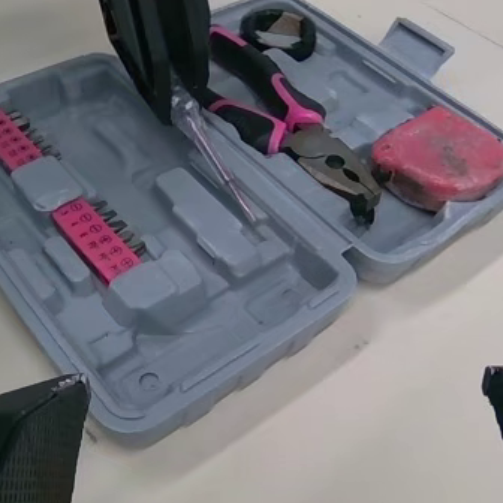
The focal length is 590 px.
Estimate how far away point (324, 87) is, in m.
0.324
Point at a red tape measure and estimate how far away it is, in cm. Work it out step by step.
Position in the image: (440, 156)
Opposite edges: (388, 190), (490, 133)
Size in pixels = sqrt((490 - 388)^2 + (190 - 133)^2) = 117 px
Physical size: about 6.1 cm
Depth = focal length * physical size / size in pixels = 590 * 6.1 / 117 = 30.8 cm
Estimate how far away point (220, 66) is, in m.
0.338
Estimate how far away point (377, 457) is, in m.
0.218
